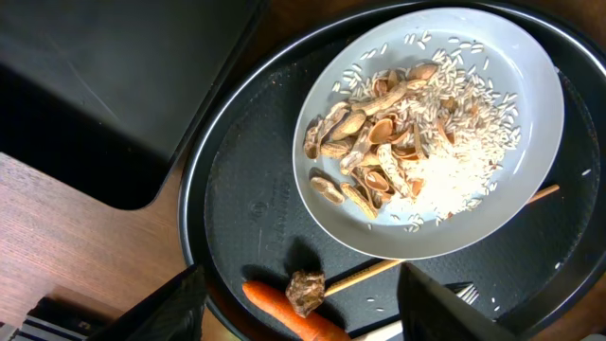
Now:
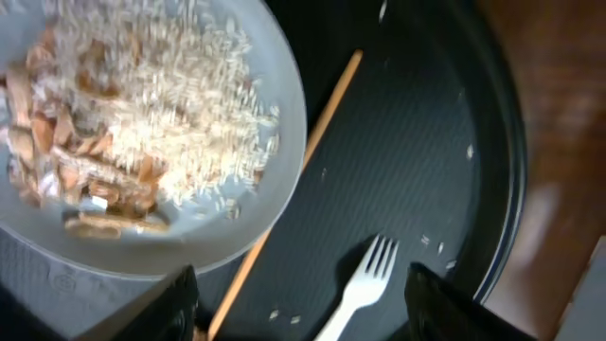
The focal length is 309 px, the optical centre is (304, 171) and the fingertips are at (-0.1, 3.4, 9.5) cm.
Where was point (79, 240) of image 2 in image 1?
[311, 190]
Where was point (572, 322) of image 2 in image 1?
out of view
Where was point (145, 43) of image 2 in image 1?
[475, 115]
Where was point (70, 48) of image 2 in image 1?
[436, 92]
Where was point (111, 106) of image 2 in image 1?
[442, 143]
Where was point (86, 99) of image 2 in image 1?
[432, 131]
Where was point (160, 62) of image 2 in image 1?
[477, 132]
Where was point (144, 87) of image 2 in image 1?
[462, 142]
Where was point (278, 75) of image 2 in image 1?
[510, 170]
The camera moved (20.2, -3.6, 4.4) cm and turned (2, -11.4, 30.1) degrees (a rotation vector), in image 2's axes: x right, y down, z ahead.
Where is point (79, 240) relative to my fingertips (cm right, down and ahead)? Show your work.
Same point in image 1: (311, 190)
Lens distortion: small
Corrected for the turn = (311, 190) rotated by (-2, 11.4, -30.1) degrees = (383, 179)
Parallax in x = 383 - 79 = 304 px
Pixels from centre = 383 - 304 = 79 px
Depth = (focal length * move right - pixels from centre * move ahead) / parallax = (309 * 20.2 - 79 * 4.4) / 304 = (6241.8 - 347.6) / 304 = 5894.2 / 304 = 19.4 cm
Right of the camera ~ -14.3 cm
Down from the camera ~ 4.4 cm
From the fingertips = (right, down, depth) - fingertips = (-14.3, 4.4, 19.4) - (-0.1, 3.4, 9.5) = (-14.2, 1.0, 9.9) cm
Between the fingers? no
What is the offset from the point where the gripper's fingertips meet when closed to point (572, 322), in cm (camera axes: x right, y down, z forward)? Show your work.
Same point in image 1: out of view, so can't triangulate
Estimated depth ~ 23.7 cm
Right of the camera ~ 20.9 cm
Down from the camera ~ 11.8 cm
From the fingertips = (right, down, depth) - fingertips = (20.9, 11.8, 23.7) - (-0.1, 3.4, 9.5) = (21.0, 8.4, 14.2) cm
Between the fingers? no
